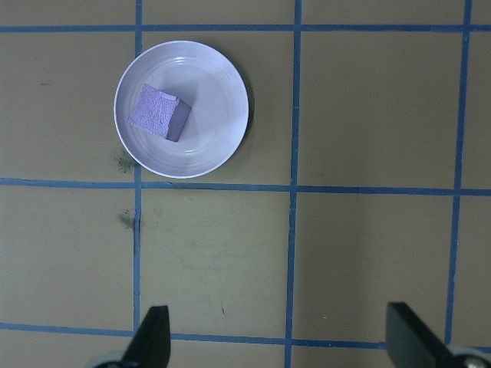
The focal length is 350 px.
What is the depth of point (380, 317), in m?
0.538
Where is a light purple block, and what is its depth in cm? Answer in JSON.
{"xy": [159, 113], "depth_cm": 47.7}
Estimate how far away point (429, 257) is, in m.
0.529
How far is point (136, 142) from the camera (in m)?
0.535
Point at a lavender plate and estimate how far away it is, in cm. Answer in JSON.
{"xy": [222, 114], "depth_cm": 53.3}
